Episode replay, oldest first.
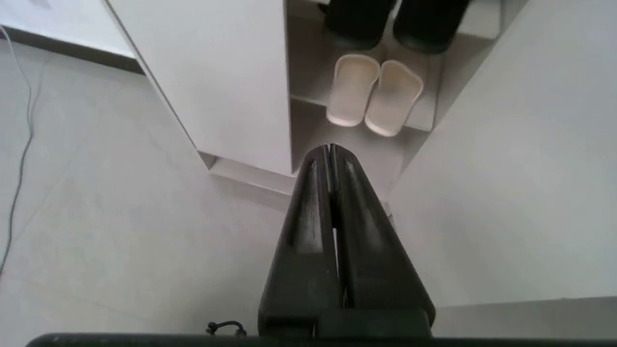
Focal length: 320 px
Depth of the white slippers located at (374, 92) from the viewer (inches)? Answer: Around 26.3 inches
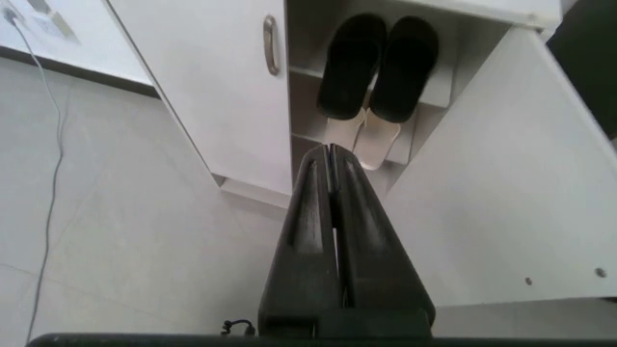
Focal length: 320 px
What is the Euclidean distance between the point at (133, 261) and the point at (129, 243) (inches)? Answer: Around 2.5 inches
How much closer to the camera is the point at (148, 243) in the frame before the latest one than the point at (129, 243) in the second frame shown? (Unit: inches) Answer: 5.7 inches
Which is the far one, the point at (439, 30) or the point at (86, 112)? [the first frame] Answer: The point at (86, 112)
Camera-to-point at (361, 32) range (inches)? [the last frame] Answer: Around 22.7 inches
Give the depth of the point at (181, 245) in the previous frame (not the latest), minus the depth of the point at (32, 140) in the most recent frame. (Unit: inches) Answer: -13.1 inches
